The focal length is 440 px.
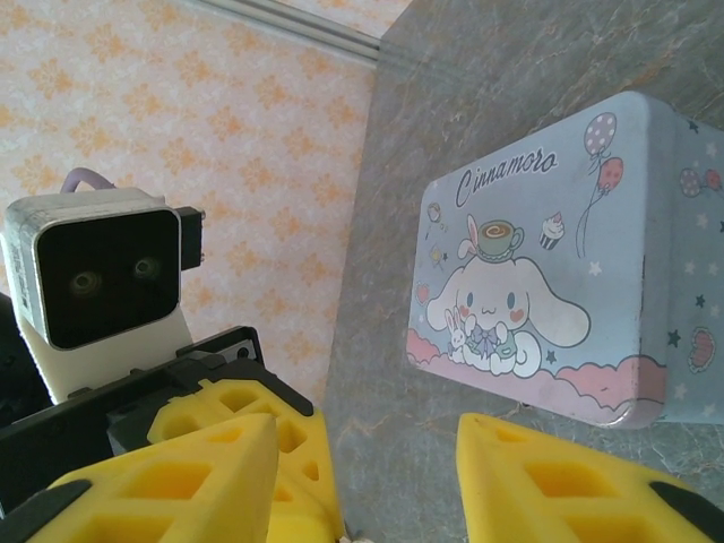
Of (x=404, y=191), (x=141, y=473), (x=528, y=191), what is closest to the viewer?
(x=141, y=473)

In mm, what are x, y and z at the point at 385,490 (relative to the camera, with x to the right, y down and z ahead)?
(20, 236, 466)

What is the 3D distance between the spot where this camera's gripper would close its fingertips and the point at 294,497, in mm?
35

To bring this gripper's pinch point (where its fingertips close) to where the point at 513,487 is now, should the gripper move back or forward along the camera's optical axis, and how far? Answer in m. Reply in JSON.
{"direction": "back", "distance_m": 0.030}

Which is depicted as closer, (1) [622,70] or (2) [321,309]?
(1) [622,70]

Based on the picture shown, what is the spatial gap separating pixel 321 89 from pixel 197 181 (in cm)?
26.6

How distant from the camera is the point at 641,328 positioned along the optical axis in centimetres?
15.2

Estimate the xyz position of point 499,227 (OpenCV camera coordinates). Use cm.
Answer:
(6.9, -2.1, 23.1)

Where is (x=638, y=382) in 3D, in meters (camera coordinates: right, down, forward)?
(0.093, 0.039, 0.150)

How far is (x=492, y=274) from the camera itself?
0.758ft

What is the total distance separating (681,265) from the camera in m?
0.16

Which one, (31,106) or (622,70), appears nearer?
(622,70)

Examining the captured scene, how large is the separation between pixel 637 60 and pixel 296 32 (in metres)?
0.62

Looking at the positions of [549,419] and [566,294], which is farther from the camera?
[549,419]

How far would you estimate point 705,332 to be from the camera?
16.6 cm

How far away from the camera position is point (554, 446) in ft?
0.24

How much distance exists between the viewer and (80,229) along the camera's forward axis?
0.12 metres

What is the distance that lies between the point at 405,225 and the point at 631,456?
0.34m

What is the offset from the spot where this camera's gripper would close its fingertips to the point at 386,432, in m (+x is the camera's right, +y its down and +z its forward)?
(0.021, 0.147, 0.394)

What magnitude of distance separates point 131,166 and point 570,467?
74.8 centimetres

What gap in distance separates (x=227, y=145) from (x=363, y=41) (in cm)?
29.4

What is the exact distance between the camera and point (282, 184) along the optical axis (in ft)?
2.49

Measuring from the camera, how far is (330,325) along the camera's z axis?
800 millimetres

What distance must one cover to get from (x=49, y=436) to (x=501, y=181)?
21.8 cm

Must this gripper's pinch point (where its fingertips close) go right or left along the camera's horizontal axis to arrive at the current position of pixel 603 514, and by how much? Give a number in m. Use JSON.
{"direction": "right", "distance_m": 0.031}

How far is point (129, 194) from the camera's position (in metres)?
0.14

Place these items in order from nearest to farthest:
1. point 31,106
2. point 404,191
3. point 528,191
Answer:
point 528,191 → point 404,191 → point 31,106
